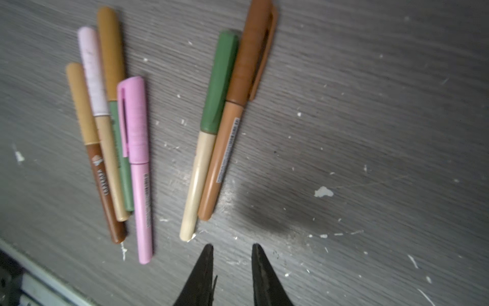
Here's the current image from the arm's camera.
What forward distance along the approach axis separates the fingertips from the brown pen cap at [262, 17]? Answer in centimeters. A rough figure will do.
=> 5 cm forward.
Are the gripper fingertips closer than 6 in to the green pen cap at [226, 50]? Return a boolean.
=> true
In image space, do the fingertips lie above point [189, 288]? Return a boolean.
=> True.
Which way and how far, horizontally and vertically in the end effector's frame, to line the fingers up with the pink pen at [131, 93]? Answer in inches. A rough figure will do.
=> It's 3 in to the left and 3 in up.
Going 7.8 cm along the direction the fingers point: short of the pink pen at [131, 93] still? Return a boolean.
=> false
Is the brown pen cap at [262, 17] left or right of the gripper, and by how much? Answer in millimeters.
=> Roughly 13 mm to the right.
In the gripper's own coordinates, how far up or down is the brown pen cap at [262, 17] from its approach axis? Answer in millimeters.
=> You'd move 108 mm up.
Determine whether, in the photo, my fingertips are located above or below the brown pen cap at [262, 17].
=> The fingertips appear below the brown pen cap at [262, 17] in the photo.
